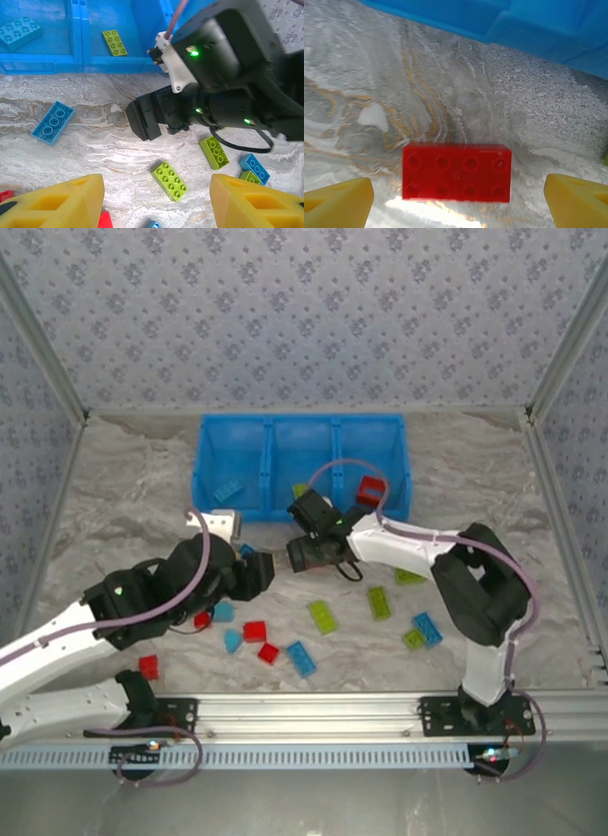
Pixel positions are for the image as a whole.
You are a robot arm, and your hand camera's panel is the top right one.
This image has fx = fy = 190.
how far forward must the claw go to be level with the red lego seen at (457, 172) 0.012 meters
